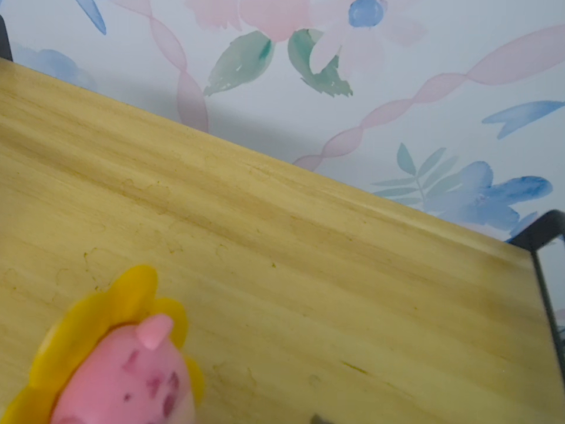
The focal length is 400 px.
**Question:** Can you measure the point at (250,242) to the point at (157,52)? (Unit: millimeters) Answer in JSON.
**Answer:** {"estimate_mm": 320}

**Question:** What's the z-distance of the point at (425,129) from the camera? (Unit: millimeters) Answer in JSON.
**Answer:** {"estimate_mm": 480}

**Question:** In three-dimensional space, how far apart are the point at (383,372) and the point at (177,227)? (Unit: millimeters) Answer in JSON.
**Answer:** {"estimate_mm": 92}

